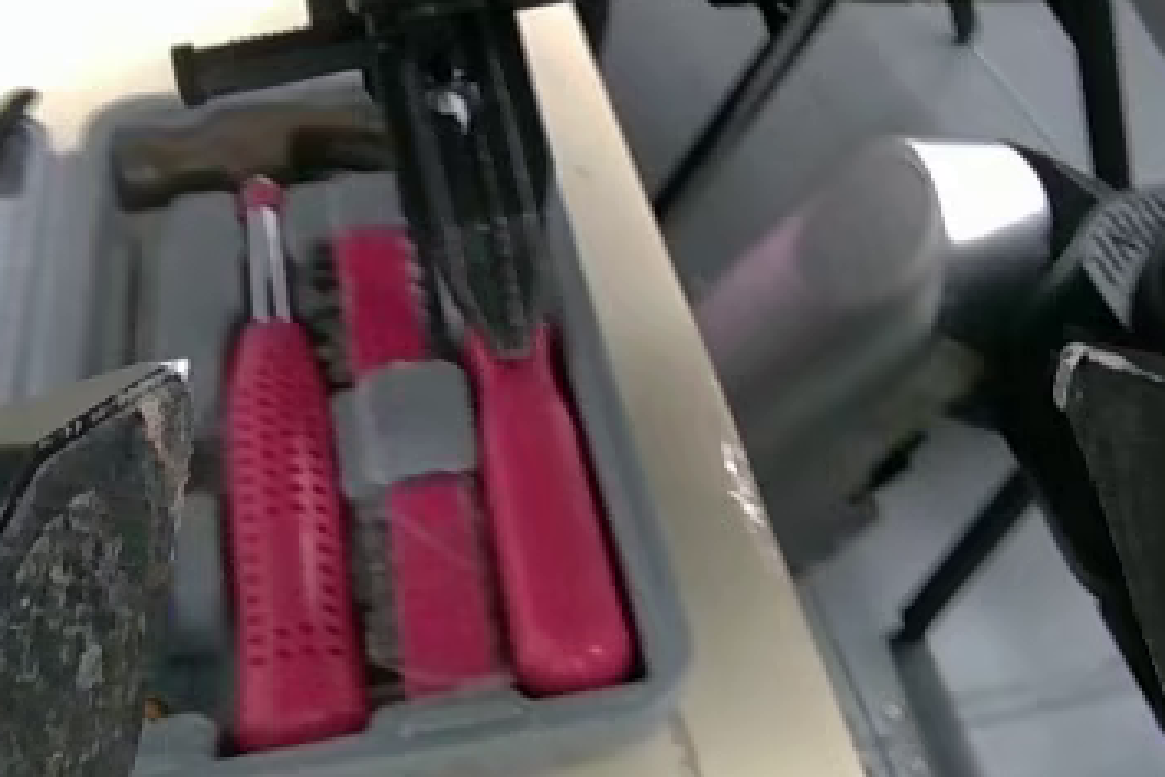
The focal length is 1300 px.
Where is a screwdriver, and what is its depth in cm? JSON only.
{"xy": [294, 614], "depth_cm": 23.2}
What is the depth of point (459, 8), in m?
0.262
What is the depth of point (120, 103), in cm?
33.7
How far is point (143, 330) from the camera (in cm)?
28.8
